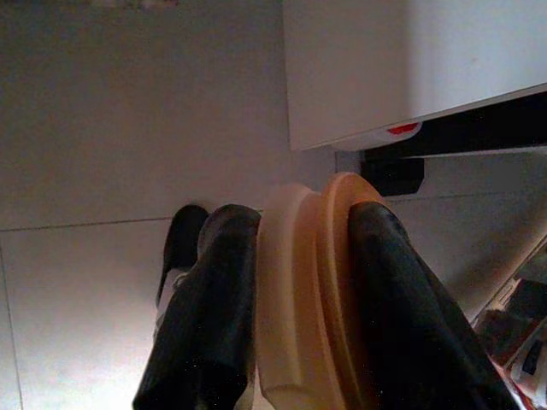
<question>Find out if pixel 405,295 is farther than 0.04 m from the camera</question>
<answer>yes</answer>
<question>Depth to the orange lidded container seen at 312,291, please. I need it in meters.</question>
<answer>Depth: 0.07 m.</answer>
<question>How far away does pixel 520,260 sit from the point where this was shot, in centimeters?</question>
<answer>76 cm, roughly.</answer>
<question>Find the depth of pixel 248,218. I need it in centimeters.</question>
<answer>The depth is 9 cm.</answer>
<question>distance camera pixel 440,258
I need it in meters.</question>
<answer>Close to 0.72 m.</answer>
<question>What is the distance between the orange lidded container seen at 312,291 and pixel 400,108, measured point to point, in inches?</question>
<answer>That's roughly 10 in.</answer>
